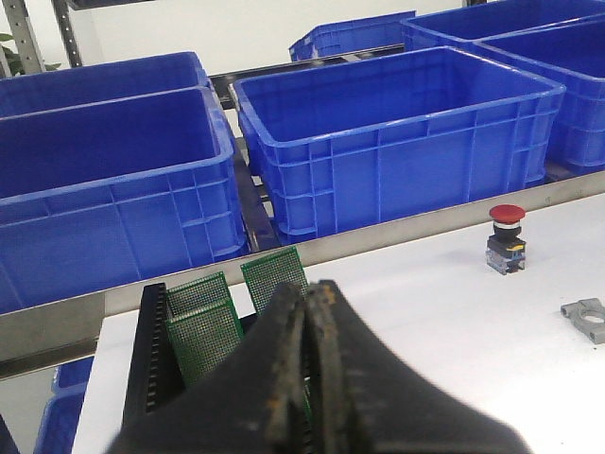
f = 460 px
The range from the camera to the point at (357, 194) is 62.7 centimeters.
Measured in 3D, the distance from the point at (46, 97) to the point at (437, 196) is 86.0 centimeters.
The distance separating the point at (7, 274) and the point at (357, 194) is roughly 44.0 centimeters.
The z-distance from the camera to the point at (176, 84) is 106.9 centimeters.
The point at (437, 196) lies at roughly 66.6 centimeters from the camera.
The actual distance between the point at (248, 237) and the point at (188, 112) is close to 28.5 centimeters.
From the camera's viewpoint, the farther of the point at (248, 237) and the point at (7, 274) is the point at (248, 237).
From the viewpoint of this photo, the point at (46, 97) is 102.0 centimeters away.
